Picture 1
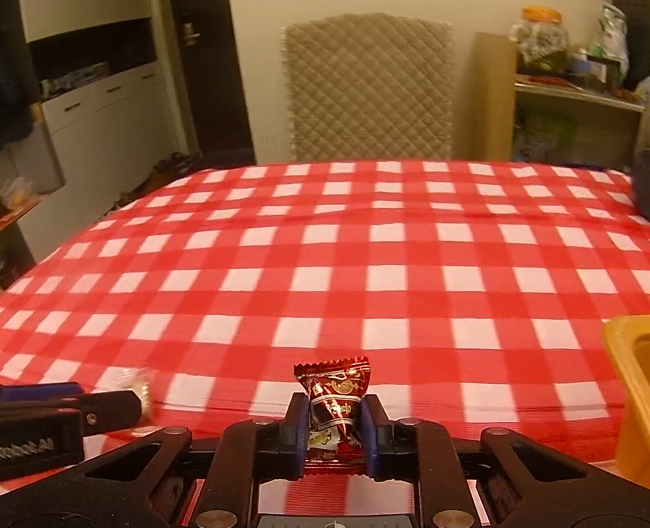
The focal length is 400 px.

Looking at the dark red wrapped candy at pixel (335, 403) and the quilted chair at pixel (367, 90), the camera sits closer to the dark red wrapped candy.
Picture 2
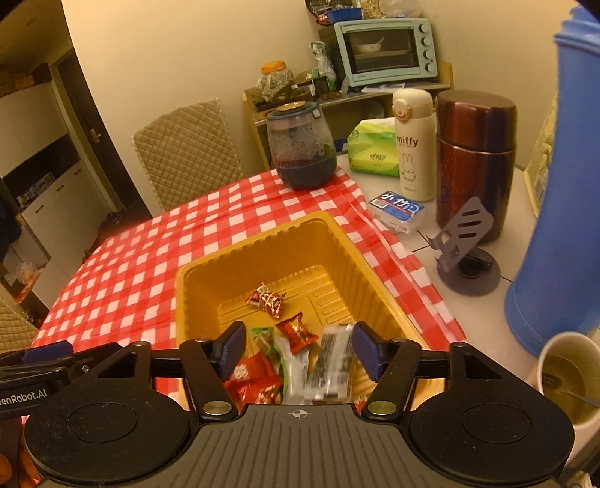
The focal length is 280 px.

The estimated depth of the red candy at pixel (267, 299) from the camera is 13 inches.
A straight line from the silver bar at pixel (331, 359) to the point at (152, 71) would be 57 inches long.
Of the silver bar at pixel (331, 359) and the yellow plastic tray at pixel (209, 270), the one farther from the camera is the yellow plastic tray.
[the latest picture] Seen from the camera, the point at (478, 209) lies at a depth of 10 inches.
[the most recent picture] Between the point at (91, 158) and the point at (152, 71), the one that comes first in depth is the point at (152, 71).
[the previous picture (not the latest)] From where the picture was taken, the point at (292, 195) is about 17 inches away.
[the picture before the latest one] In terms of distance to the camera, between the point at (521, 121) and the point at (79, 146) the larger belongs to the point at (79, 146).
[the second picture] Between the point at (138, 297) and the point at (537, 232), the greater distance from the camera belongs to the point at (138, 297).
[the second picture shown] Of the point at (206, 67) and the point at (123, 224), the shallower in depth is the point at (206, 67).
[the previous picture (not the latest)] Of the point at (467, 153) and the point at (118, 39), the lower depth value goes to the point at (467, 153).
